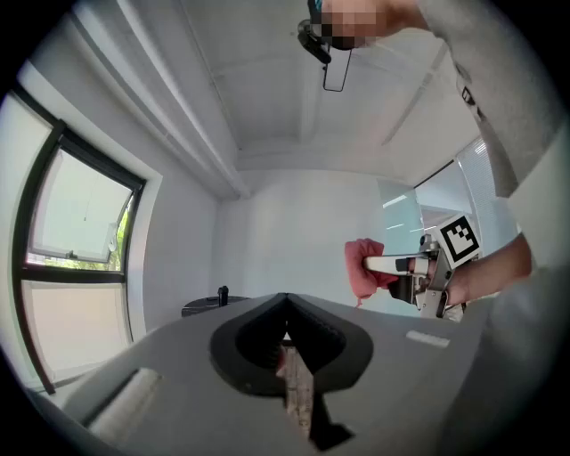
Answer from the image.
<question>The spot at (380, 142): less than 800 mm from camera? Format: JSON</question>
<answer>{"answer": false}</answer>
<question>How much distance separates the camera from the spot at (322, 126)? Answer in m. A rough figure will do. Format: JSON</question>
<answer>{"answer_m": 1.78}</answer>
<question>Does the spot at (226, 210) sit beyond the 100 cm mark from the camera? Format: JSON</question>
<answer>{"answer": true}</answer>
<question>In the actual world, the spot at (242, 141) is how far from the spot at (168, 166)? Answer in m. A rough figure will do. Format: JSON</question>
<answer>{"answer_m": 1.64}</answer>
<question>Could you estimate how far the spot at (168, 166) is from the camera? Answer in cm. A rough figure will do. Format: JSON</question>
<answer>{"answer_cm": 93}</answer>
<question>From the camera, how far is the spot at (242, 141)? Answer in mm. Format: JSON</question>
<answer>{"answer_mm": 2172}</answer>
